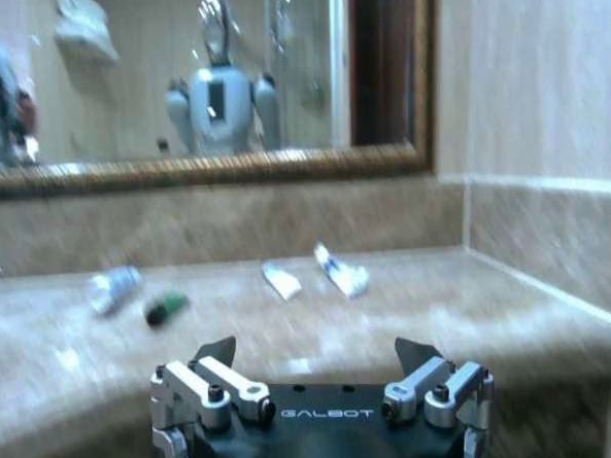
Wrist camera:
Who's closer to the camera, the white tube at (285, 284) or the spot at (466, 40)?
white tube at (285, 284)
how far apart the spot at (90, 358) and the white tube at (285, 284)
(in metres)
0.292
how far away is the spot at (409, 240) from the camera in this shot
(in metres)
0.758
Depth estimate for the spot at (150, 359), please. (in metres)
0.390
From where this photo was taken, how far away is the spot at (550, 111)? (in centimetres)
53.7
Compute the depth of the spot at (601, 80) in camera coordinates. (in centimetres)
45.6
